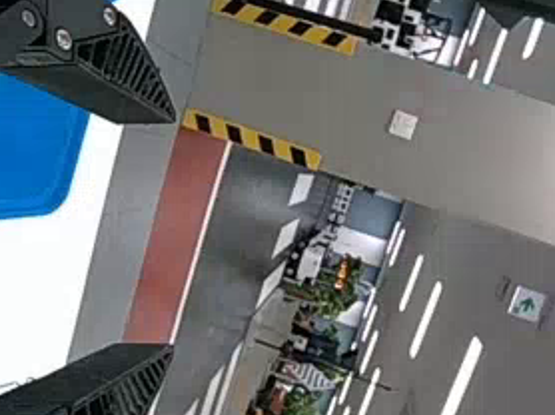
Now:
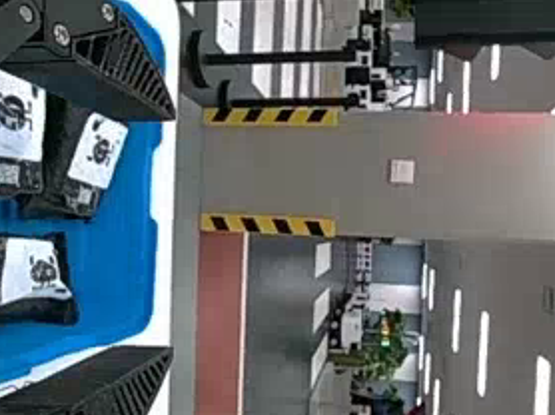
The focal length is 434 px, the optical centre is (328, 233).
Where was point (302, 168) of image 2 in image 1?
[303, 91]
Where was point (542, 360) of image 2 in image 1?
[476, 341]
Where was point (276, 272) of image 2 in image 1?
[250, 189]
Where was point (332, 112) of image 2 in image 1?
[351, 41]
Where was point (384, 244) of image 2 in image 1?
[366, 192]
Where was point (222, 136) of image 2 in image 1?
[228, 31]
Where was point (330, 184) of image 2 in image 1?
[327, 116]
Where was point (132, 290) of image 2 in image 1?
[45, 168]
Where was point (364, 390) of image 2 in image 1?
[306, 322]
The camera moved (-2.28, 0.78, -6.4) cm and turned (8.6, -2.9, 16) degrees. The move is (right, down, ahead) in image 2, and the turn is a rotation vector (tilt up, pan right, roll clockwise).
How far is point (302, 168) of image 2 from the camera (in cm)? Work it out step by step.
Same point in image 1: (303, 91)
Lens distortion: small
With the camera's turn undone = (303, 91) rotated by (-8.6, 2.9, -16) degrees = (297, 169)
Parallax in x = 297 - 302 = -5 px, too small to triangulate
Depth by eye: about 244.3 cm
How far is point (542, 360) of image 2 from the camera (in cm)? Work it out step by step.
Same point in image 1: (476, 341)
Lens distortion: small
With the camera's turn undone = (476, 341) rotated by (-8.6, 2.9, -16) degrees = (543, 363)
Parallax in y = 363 - 360 = 3 px, too small to triangulate
Depth by eye: about 417.0 cm
